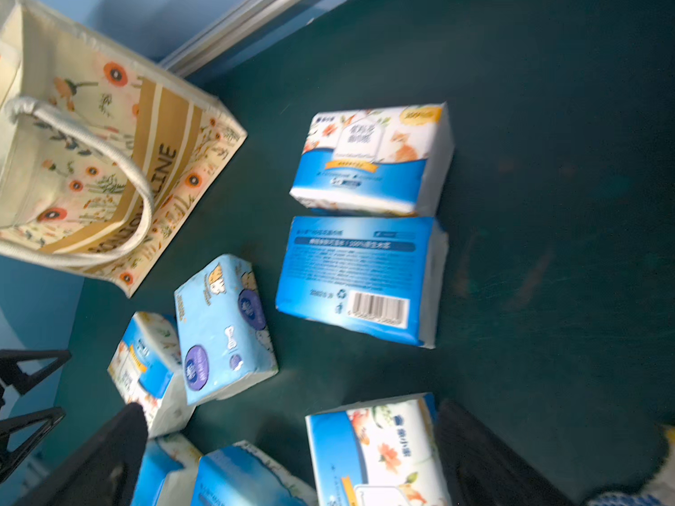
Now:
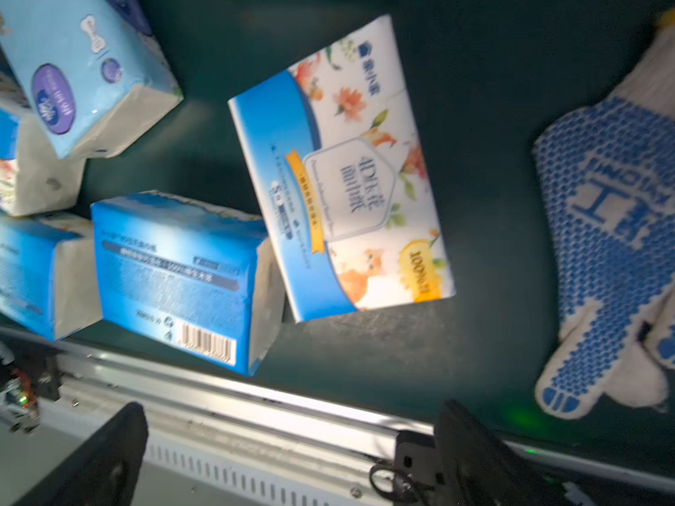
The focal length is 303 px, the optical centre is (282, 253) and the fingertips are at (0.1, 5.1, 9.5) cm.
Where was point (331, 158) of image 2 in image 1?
[375, 496]
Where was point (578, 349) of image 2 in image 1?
out of view
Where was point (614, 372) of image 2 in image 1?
out of view
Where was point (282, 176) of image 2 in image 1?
[338, 495]
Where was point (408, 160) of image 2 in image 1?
out of view
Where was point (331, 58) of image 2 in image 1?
[375, 417]
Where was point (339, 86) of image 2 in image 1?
[381, 441]
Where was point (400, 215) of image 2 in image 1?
out of view
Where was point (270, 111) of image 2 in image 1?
[332, 439]
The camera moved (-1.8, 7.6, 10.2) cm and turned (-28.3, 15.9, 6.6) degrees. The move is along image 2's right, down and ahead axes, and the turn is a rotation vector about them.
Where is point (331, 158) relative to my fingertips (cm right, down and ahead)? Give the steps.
Match in image 1: (375, 496)
Lens distortion: small, but non-square pixels can throw off triangulation
Estimated depth ≈ 15.6 cm
Right of the camera ≈ 2.5 cm
Down from the camera ≈ -4.5 cm
Offset = (right, down, depth) - fingertips = (2.5, -4.5, 15.6) - (0.1, 5.1, 9.5) = (2.4, -9.6, 6.1) cm
Between the fingers? no
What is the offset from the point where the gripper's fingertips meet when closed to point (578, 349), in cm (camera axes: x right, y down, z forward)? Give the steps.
Match in image 1: out of view, so can't triangulate
Estimated depth ≈ 18.2 cm
Right of the camera ≈ 17.8 cm
Down from the camera ≈ 5.4 cm
Offset = (right, down, depth) - fingertips = (17.8, 5.4, 18.2) - (0.1, 5.1, 9.5) = (17.7, 0.3, 8.7) cm
Between the fingers? no
